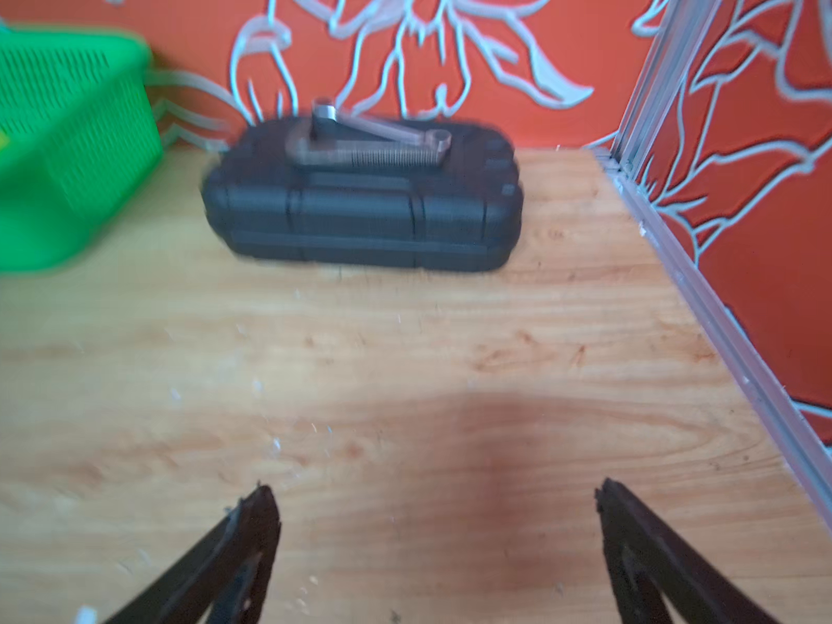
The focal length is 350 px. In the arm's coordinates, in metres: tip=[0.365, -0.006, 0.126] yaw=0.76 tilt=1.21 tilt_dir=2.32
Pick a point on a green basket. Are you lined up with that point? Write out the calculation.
Green basket: pixel (57, 148)
Going straight down, the gripper lands at: (433, 567)
Error right in the image ≈ -0.277 m
Error up in the image ≈ 0.229 m
Image right, in the arm's axes = (cos(yaw), sin(yaw)) = (cos(0.76), sin(0.76)) = (0.725, 0.689)
Image up, in the arm's axes = (-sin(yaw), cos(yaw)) = (-0.689, 0.725)
Move = error right × image right + error up × image up = -0.277 × (0.725, 0.689) + 0.229 × (-0.689, 0.725) = (-0.359, -0.025) m
Target = tip + move = (0.365, -0.006) + (-0.359, -0.025) = (0.006, -0.031) m
Distance to move = √((-0.359)² + (-0.025)²) = 0.360 m
Lined up (within 0.02 m)? 0.360 ≥ 0.02, so no
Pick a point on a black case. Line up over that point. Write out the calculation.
Black case: pixel (431, 217)
Going straight down, the gripper lands at: (433, 567)
Error right in the image ≈ -0.002 m
Error up in the image ≈ 0.184 m
Image right, in the arm's axes = (cos(yaw), sin(yaw)) = (cos(0.76), sin(0.76)) = (0.725, 0.689)
Image up, in the arm's axes = (-sin(yaw), cos(yaw)) = (-0.689, 0.725)
Move = error right × image right + error up × image up = -0.002 × (0.725, 0.689) + 0.184 × (-0.689, 0.725) = (-0.128, 0.132) m
Target = tip + move = (0.365, -0.006) + (-0.128, 0.132) = (0.237, 0.126) m
Distance to move = √((-0.128)² + 0.132²) = 0.184 m
Already lined up (within 0.02 m)? 0.184 ≥ 0.02, so no
